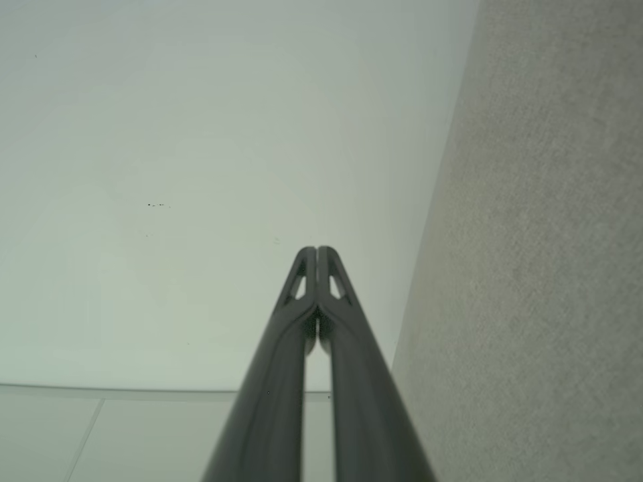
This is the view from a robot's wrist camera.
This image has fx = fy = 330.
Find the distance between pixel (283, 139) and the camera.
about 58.2 cm
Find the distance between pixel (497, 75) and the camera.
about 24.2 cm
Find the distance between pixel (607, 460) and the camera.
about 15.1 cm
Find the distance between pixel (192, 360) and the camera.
about 81.5 cm
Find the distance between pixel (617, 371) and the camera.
about 14.7 cm
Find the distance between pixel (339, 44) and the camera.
about 50.3 cm
